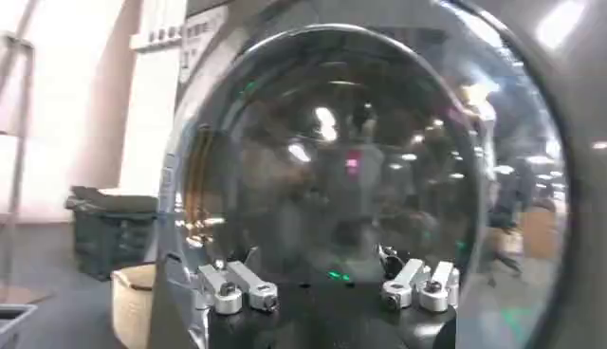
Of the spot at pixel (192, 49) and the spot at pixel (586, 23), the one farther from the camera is the spot at pixel (192, 49).
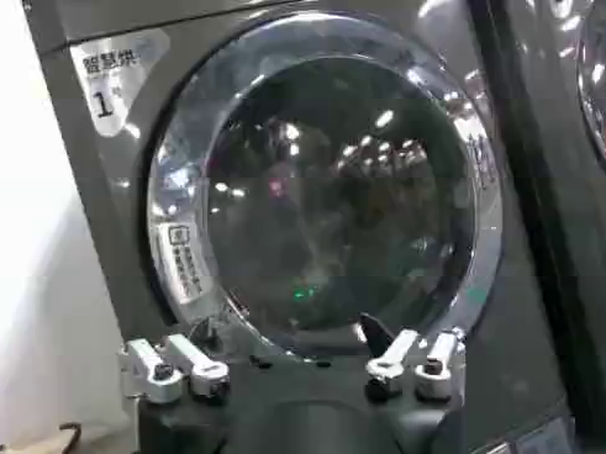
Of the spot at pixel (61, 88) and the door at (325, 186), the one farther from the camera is the door at (325, 186).
